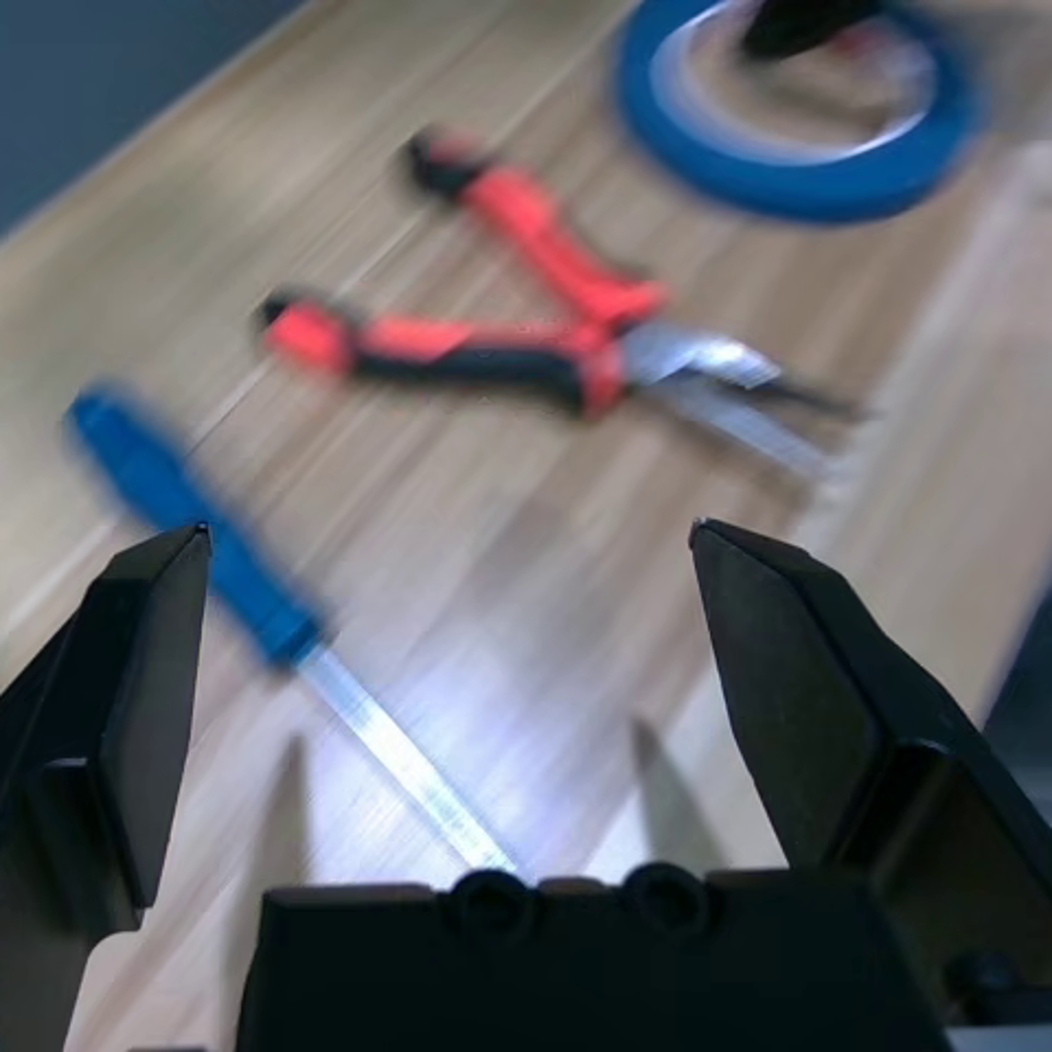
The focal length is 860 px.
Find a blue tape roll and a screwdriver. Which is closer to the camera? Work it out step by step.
Blue tape roll: at (879, 180), depth ≈ 23.5 cm
Screwdriver: at (134, 450), depth ≈ 20.2 cm
Depths: 20.2 < 23.5
Closer to the camera: screwdriver
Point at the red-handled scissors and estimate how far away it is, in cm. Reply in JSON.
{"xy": [616, 351], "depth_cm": 21.0}
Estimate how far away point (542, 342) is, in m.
0.209
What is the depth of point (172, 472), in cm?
19.8
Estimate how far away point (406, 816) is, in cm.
16.6
